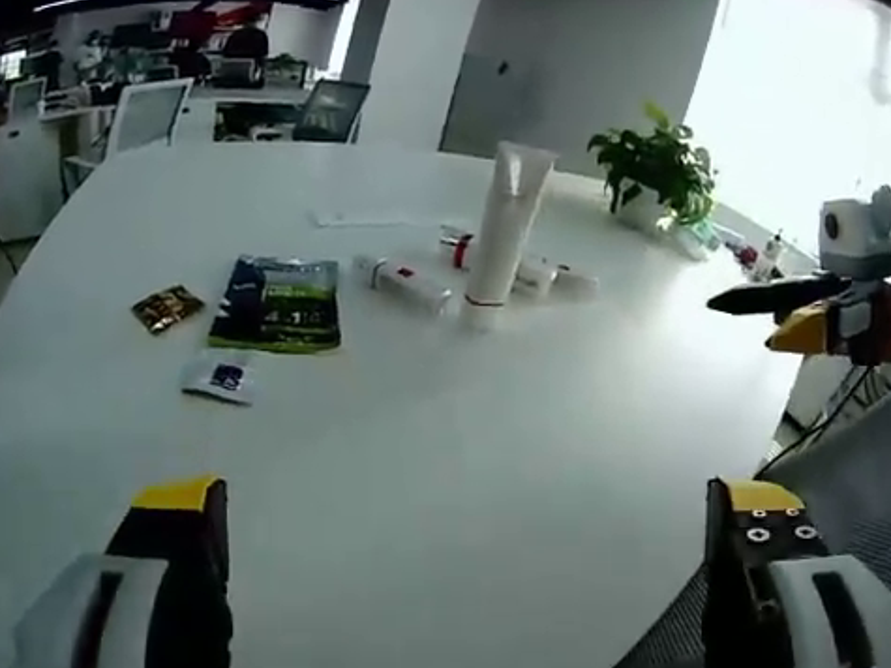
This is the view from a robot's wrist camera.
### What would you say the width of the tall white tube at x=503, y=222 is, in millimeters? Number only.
45

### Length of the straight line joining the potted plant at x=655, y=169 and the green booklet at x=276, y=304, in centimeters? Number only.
98.0

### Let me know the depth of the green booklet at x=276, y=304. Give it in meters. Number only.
0.345

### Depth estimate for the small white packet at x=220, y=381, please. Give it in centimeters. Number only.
25.0

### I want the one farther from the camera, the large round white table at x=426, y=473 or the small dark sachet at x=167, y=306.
small dark sachet

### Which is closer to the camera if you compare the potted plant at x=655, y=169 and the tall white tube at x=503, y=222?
tall white tube

